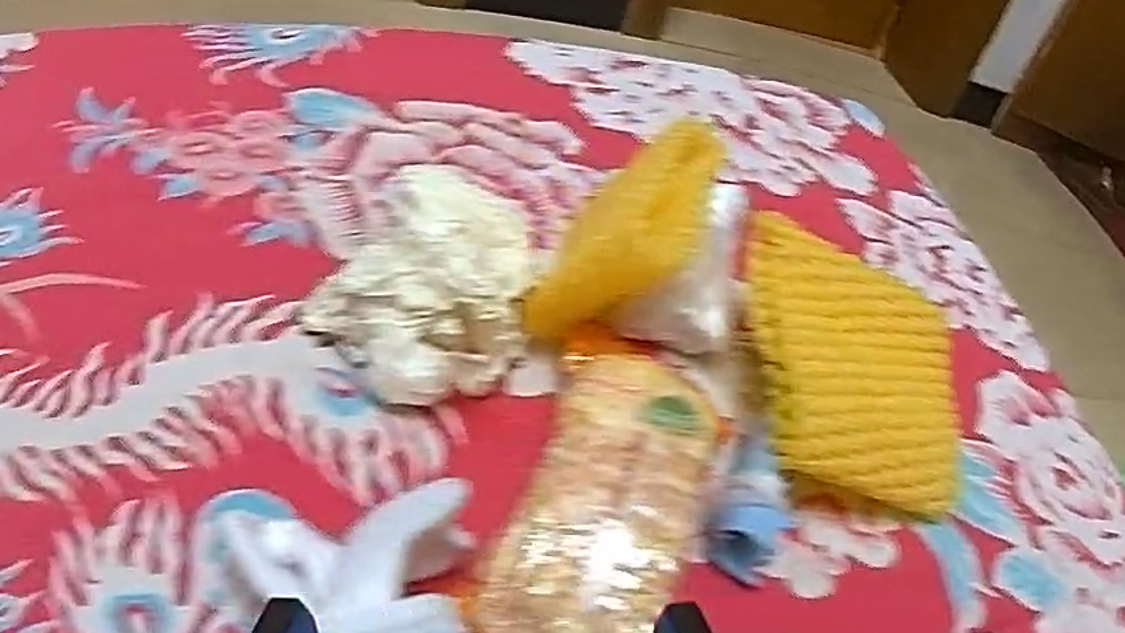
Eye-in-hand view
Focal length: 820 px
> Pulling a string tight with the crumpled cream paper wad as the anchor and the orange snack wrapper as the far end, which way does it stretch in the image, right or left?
right
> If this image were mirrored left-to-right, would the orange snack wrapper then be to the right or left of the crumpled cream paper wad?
left
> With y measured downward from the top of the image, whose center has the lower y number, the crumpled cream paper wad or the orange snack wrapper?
the crumpled cream paper wad
